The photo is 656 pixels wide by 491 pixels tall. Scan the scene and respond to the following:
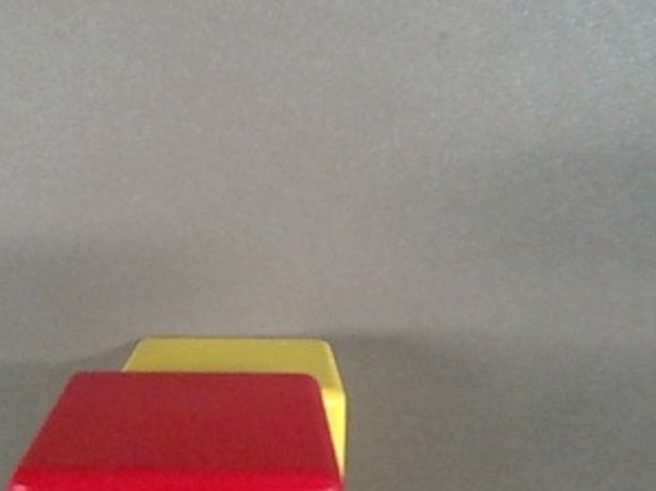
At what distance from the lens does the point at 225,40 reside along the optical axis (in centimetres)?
21.8

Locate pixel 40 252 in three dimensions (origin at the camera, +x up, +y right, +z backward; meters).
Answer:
(-0.002, -0.077, -0.222)

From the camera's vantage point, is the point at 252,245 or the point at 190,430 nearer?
the point at 190,430

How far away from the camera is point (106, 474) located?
0.405 feet

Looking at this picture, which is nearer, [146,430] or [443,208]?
[146,430]

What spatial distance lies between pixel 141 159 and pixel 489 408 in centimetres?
11.4

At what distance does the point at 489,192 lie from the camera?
226 mm

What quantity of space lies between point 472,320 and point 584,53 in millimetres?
73

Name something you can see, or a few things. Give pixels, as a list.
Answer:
- yellow cube (241, 366)

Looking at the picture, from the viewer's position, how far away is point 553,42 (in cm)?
22.2

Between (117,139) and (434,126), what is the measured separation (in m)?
0.082

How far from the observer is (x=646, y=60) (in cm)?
22.4

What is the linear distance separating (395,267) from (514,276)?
0.031m

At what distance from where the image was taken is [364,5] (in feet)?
0.719

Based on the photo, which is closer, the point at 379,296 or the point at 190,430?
the point at 190,430

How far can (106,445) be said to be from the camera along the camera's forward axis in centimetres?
13.2

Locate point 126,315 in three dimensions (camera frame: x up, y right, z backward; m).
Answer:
(-0.019, -0.054, -0.225)

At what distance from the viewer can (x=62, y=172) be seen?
8.66 inches
